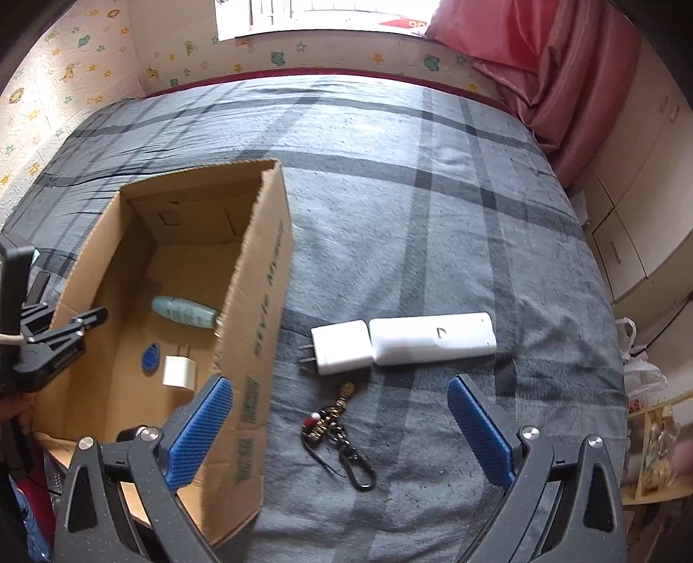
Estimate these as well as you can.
Input: Is the spot at pixel (267,351) farther from the camera than the spot at pixel (208,441), or is it the other way around?
Output: the spot at pixel (267,351)
Input: What's the z-distance of the spot at pixel (487,350) from the camera? Give it in metres.
Output: ~0.245 metres
Input: Find the depth of the spot at pixel (239,86). Give it in metres.
Output: ~0.631 metres
